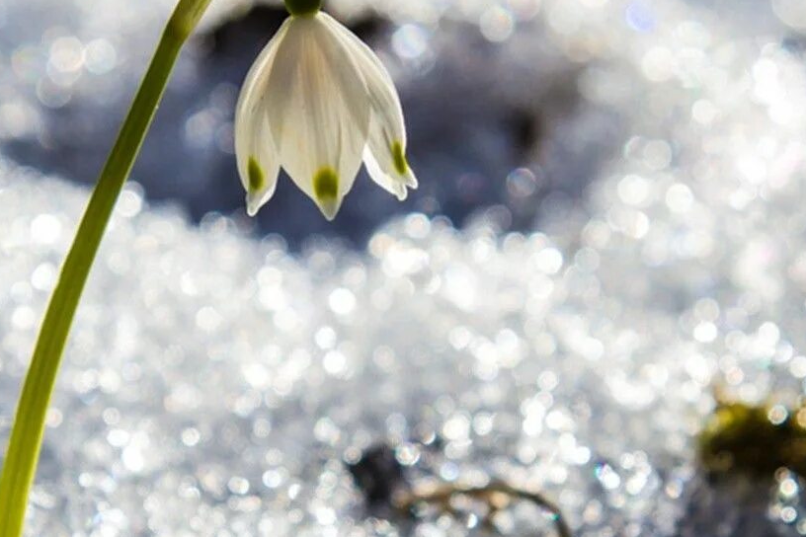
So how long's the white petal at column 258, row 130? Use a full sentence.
Along its longest axis, the white petal at column 258, row 130 measures 0.020 m.

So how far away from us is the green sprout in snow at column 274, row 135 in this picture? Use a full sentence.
Measured from the camera, the green sprout in snow at column 274, row 135 is 0.232 m away.

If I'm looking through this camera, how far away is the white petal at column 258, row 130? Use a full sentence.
The white petal at column 258, row 130 appears at a camera distance of 0.233 m.

